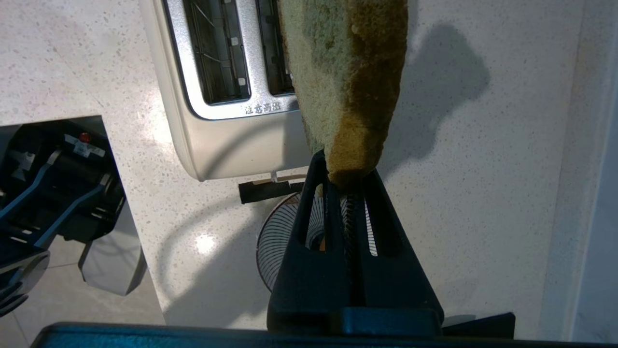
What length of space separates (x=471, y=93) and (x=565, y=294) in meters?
0.365

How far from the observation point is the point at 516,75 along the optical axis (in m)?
0.406

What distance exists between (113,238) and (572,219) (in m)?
1.143

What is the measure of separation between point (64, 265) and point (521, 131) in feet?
5.137

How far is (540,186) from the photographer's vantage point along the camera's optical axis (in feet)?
1.493

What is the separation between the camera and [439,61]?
388mm

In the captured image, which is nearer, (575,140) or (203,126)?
(203,126)

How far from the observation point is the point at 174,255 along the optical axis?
40.0 centimetres

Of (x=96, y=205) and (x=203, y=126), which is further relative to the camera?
(x=96, y=205)

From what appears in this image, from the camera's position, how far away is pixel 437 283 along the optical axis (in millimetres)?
483

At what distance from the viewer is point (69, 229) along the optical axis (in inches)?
42.70

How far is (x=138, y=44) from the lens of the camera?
1.073ft

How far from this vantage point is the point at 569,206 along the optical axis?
1.490ft

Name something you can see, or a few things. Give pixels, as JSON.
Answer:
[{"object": "lever", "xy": [265, 190]}]

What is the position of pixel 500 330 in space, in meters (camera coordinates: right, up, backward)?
(0.326, -0.267, -0.528)

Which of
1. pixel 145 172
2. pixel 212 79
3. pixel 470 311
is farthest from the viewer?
pixel 470 311

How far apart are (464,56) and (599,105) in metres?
0.190

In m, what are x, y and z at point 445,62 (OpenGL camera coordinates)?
(0.170, 0.139, -0.389)
